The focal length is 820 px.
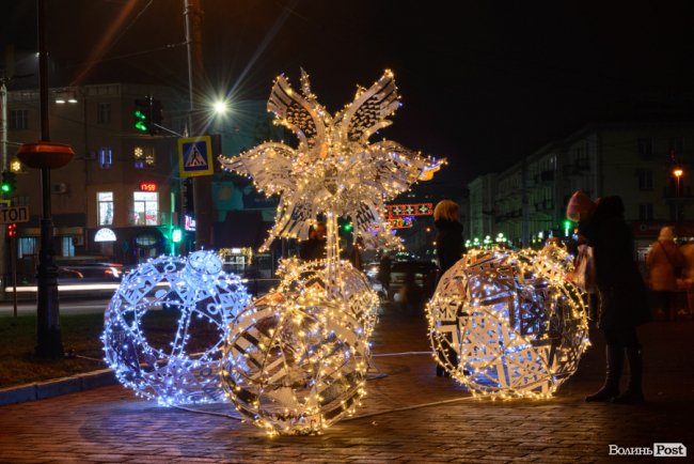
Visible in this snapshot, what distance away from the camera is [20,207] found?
17.8 metres

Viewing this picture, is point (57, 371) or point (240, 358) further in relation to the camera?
point (57, 371)

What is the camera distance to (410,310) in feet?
77.7

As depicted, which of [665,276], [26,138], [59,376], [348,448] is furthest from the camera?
[26,138]

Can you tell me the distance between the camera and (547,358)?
7754 millimetres

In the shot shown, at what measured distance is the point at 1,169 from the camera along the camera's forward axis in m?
33.3

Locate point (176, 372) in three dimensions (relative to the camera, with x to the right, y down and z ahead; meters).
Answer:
(-1.79, 1.47, 8.64)

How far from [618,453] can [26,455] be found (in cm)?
444

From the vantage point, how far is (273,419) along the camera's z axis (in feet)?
21.6

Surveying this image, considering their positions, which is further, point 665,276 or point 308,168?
point 665,276

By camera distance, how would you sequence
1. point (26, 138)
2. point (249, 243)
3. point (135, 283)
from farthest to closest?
point (26, 138), point (249, 243), point (135, 283)

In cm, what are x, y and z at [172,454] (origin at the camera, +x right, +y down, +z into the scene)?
(-131, 167, 617)

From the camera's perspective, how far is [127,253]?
174ft

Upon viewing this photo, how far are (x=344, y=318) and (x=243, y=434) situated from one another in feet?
4.21

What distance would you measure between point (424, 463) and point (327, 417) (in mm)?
1307

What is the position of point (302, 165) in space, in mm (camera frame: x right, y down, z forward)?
(-508, -765, 9445)

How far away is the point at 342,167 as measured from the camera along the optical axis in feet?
30.8

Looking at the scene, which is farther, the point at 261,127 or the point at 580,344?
the point at 261,127

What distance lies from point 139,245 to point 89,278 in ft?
45.9

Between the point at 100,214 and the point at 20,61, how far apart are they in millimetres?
10492

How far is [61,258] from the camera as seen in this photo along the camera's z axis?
51.1 m

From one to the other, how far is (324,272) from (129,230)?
148 feet

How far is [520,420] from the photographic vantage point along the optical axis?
6867mm
